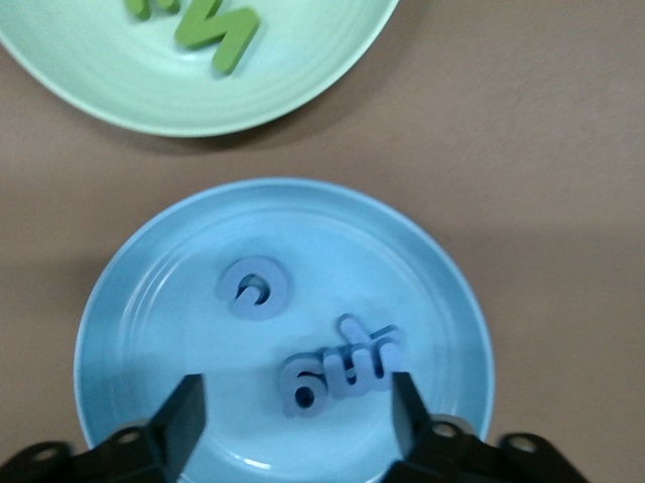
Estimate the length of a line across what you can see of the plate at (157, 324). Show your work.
Real span ≈ 19.2 cm
Edge pixels: (80, 330), (486, 330)
Span in the image = 486 − 80 = 406 px
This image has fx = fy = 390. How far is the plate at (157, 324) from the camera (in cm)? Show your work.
Distance = focal length × real span / span in the image = 390 × 19.2 / 406 = 18.4 cm
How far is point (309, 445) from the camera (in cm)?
21.4
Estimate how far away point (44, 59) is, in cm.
17.7
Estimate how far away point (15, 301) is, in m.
0.213
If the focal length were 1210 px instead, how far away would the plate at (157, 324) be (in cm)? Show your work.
Distance = focal length × real span / span in the image = 1210 × 19.2 / 406 = 57.2 cm
